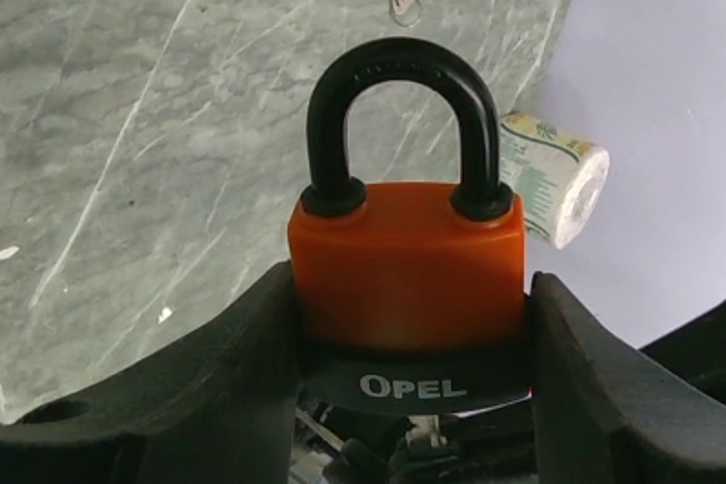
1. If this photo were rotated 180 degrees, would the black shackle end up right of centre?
no
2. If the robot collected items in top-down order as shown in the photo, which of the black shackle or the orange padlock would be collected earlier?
the black shackle
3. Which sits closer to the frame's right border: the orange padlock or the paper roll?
the paper roll
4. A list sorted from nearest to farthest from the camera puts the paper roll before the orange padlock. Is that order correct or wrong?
wrong
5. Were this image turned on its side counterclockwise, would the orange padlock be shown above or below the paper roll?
below
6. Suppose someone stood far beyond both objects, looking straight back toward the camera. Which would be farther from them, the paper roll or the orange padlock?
the orange padlock
